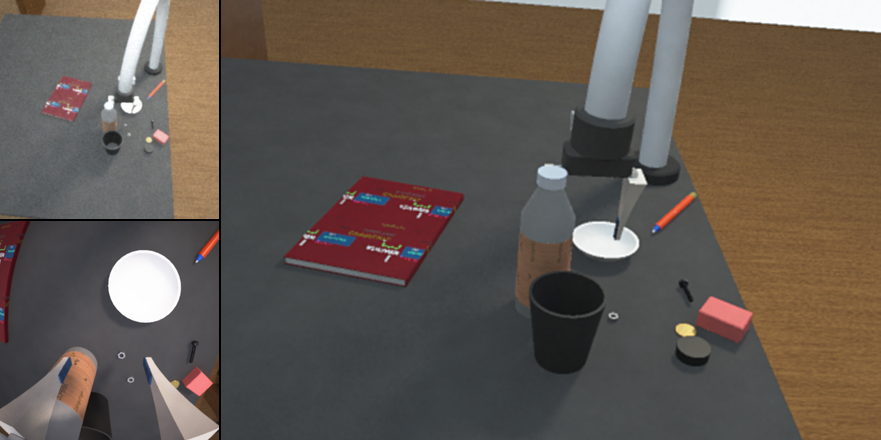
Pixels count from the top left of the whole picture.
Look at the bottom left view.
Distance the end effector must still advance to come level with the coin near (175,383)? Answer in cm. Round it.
6 cm
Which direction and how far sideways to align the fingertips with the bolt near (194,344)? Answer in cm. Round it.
right: 12 cm
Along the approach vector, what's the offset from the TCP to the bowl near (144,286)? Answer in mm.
63 mm
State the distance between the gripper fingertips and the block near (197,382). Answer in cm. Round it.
16 cm
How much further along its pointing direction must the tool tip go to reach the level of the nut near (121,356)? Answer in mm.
59 mm
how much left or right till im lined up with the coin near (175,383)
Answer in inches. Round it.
right: 4 in
